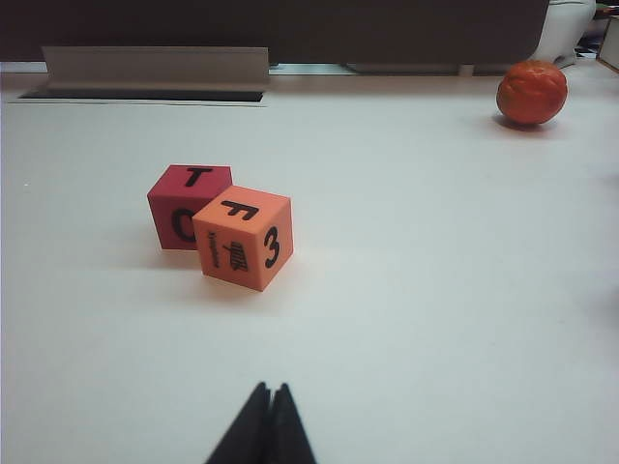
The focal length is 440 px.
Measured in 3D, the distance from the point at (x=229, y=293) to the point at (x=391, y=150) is 27.4 cm.
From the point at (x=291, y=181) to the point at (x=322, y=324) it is 19.5 cm.
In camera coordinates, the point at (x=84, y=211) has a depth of 40.3 cm.
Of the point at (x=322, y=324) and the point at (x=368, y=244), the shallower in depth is the point at (x=322, y=324).
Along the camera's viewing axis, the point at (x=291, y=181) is 44.4 cm out.
